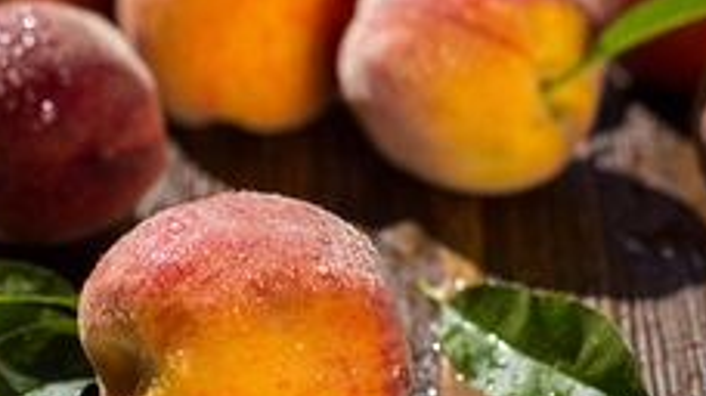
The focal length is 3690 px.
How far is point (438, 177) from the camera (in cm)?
97.0
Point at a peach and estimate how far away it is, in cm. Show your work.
Pixel: (243, 351)
Edge pixels: (94, 363), (404, 341)
Apparent size = √((404 - 94)² + (363 - 341)²) = 311 px
True size ≈ 6.8 cm
Depth = focal length × true size / apparent size = 3690 × 6.8 / 311 = 80.7 cm
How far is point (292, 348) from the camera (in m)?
0.804
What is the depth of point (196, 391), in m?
0.801
